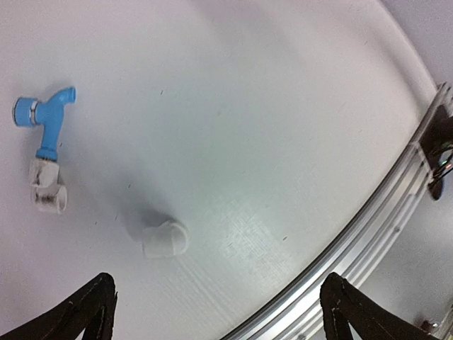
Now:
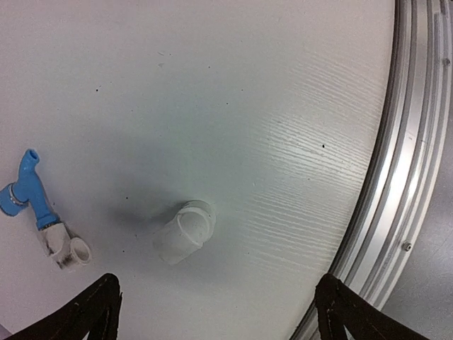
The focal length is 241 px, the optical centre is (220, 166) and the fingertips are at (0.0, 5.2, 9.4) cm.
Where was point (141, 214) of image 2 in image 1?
[132, 205]
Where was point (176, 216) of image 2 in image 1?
[167, 226]
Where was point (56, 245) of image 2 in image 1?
[45, 180]
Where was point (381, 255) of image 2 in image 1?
[277, 338]
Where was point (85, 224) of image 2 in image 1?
[77, 181]
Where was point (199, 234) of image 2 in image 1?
[180, 248]
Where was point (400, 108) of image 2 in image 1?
[345, 245]
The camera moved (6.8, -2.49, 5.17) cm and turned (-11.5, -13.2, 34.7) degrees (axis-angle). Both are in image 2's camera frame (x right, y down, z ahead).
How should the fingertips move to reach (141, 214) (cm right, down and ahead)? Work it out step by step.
Same point in image 1: (132, 205)
Lens distortion: small
Corrected for the turn = (132, 205) rotated by (11.5, 13.2, -34.7) degrees = (210, 183)
Shift in x = 210 - 141 = 69 px
Pixels from centre = 210 - 220 = -10 px
Depth = (focal length * move right - pixels from centre * move ahead) / shift = (241 * 6.8 - (-10) * 5.17) / 69 = (1638.8 - (-51.7)) / 69 = 1690.5 / 69 = 24.5 cm
Right of the camera: about -8.4 cm
Down from the camera: about 5.1 cm
Offset = (right, down, depth) - fingertips = (-8.4, 5.1, 24.5) - (0.0, 5.2, 9.4) = (-8.4, -0.1, 15.1) cm
Would the fingertips close on that exact spot? no
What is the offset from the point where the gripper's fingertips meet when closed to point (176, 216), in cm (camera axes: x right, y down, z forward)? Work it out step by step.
Same point in image 1: (167, 226)
Lens distortion: small
Corrected for the turn = (167, 226) rotated by (11.5, 13.2, -34.7) degrees = (249, 181)
Shift in x = 249 - 176 = 73 px
Pixels from centre = 249 - 220 = 29 px
Depth = (focal length * move right - pixels from centre * move ahead) / shift = (241 * 6.8 - 29 * 5.17) / 73 = (1638.8 - 149.93) / 73 = 1488.87 / 73 = 20.4 cm
Right of the camera: about -3.8 cm
Down from the camera: about 4.4 cm
Offset = (right, down, depth) - fingertips = (-3.8, 4.4, 20.4) - (0.0, 5.2, 9.4) = (-3.8, -0.8, 11.0) cm
Would the fingertips close on that exact spot? no
